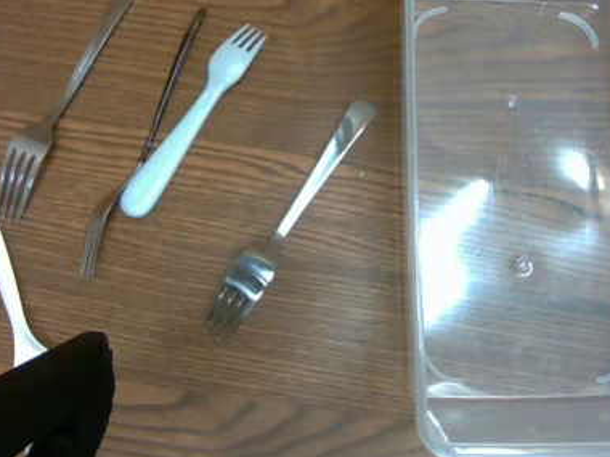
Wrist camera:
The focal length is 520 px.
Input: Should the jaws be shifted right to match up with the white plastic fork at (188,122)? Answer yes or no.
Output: no
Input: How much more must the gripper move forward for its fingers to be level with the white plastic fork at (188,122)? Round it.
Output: 27cm or so.
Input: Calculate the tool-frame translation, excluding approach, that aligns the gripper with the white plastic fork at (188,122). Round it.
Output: The gripper should go 12cm left and 5cm down.
